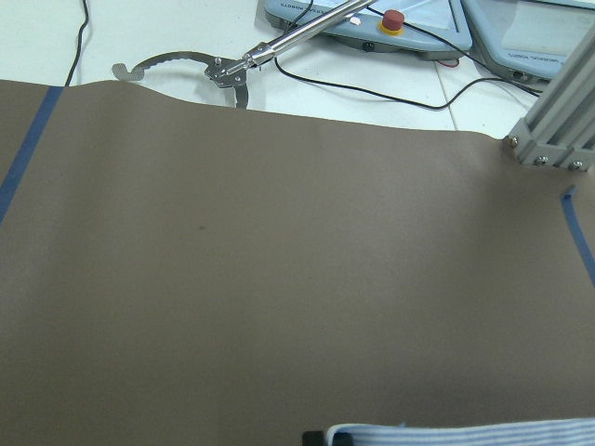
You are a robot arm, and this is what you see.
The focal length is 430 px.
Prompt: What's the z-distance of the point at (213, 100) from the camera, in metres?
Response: 0.497

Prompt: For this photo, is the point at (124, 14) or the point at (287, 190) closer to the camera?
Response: point at (287, 190)

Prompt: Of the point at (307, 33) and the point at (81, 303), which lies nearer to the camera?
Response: point at (81, 303)

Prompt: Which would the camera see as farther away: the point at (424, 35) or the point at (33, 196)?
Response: point at (424, 35)

